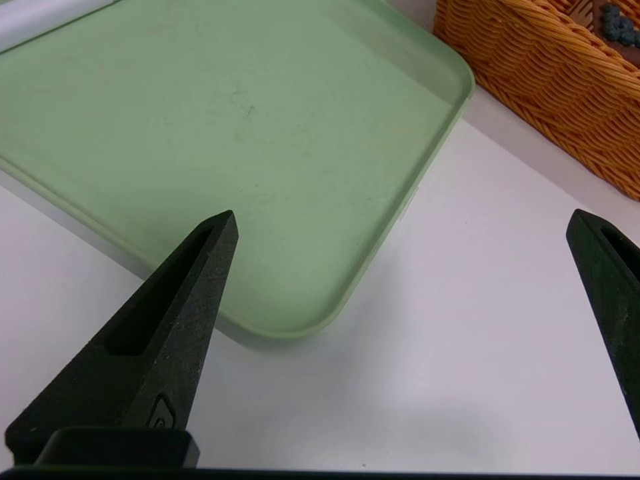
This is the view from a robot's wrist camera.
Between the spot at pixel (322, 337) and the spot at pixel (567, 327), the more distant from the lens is the spot at pixel (567, 327).
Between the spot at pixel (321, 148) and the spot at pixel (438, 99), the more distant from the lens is the spot at pixel (438, 99).
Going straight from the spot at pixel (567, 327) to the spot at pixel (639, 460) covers 81 mm.
